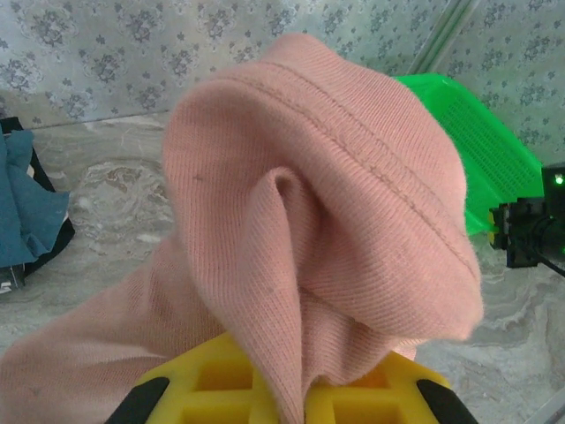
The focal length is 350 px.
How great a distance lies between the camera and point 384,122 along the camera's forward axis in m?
0.060

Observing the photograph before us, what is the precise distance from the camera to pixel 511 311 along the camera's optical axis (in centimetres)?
57.8

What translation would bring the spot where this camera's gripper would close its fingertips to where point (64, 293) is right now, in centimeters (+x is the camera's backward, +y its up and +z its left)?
(-33.5, -6.6, 27.9)

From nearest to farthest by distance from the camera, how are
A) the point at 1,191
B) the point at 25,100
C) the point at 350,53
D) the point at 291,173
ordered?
the point at 291,173, the point at 1,191, the point at 25,100, the point at 350,53

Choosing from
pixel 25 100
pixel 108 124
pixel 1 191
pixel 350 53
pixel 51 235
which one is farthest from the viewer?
pixel 350 53

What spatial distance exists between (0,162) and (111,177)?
153 millimetres

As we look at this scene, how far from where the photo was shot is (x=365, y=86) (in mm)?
65

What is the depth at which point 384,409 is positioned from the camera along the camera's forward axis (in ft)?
0.191

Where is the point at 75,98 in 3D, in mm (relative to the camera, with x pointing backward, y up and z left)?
(-544, 181, 335)

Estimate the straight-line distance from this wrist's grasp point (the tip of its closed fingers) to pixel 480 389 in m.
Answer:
0.529

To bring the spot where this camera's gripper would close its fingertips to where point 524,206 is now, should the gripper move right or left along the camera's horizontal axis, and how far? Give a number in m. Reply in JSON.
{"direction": "right", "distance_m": 0.331}

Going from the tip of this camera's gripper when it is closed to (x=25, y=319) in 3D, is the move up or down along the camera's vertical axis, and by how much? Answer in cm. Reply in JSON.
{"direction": "down", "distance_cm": 9.0}

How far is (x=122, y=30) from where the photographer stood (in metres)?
0.495

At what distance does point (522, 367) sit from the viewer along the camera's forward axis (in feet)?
1.720

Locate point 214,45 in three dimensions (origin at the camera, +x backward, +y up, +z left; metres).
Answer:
(-0.580, 0.281, 0.123)

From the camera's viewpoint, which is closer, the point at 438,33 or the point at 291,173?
the point at 291,173

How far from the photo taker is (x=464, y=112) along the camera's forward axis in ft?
2.467

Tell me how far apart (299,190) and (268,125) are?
13 mm

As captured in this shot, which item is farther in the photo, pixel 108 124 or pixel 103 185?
pixel 108 124

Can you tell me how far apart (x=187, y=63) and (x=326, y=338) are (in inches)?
24.22

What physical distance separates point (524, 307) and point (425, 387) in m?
0.667

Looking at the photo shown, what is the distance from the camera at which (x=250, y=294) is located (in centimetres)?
5.7

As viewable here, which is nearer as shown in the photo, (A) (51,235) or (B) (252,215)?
(B) (252,215)

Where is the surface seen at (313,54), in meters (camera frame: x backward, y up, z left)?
(-0.070, 0.032, -0.006)

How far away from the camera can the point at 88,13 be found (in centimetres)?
45.8

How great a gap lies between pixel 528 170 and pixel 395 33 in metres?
0.397

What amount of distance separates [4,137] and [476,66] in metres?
0.880
